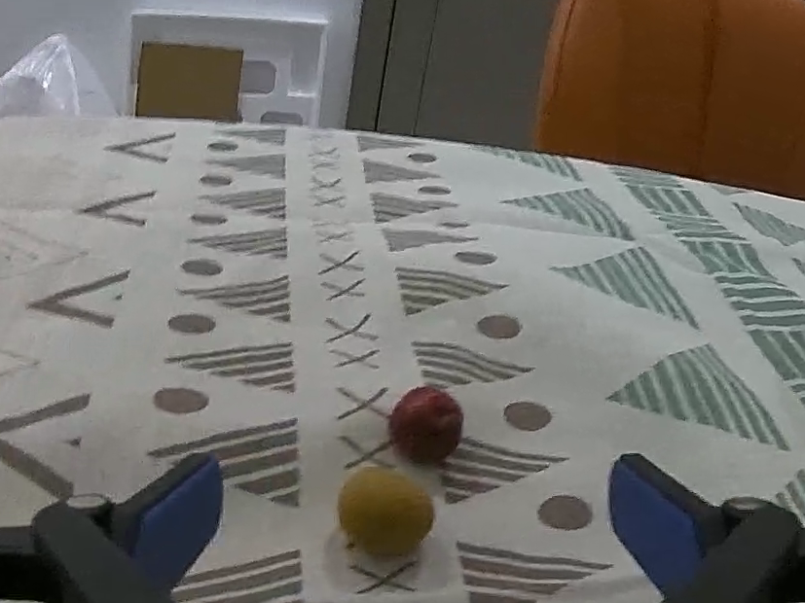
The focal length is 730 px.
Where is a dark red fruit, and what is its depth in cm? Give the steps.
Location: (425, 425)
Edge pixels: (425, 385), (425, 466)
Size in pixels = 466 − 385 = 81 px
Physical size ≈ 2.6 cm
Depth = focal length × physical size ÷ size in pixels = 730 × 2.6 ÷ 81 = 23.4 cm
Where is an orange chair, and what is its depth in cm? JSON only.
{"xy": [706, 83], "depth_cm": 74.9}
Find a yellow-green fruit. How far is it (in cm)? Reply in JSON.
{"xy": [386, 511], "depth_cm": 19.8}
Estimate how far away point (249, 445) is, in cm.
22.5
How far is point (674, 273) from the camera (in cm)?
37.3
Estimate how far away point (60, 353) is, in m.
0.245
